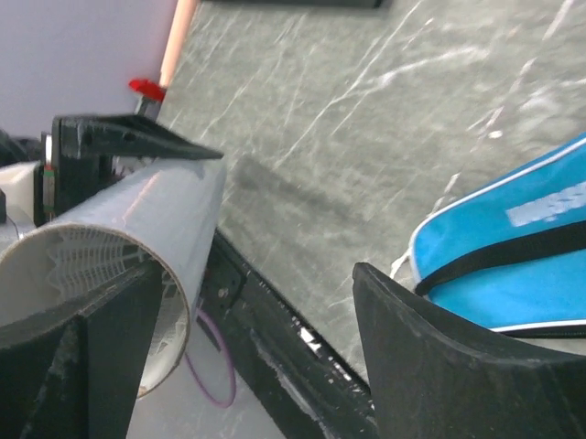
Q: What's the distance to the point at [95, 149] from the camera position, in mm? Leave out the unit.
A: 241
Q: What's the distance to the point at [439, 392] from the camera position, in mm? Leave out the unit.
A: 73
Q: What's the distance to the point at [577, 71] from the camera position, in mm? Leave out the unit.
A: 300
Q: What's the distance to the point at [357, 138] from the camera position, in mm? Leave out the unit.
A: 418
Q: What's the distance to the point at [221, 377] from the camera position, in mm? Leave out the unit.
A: 528
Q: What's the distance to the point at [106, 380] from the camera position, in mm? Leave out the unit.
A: 97
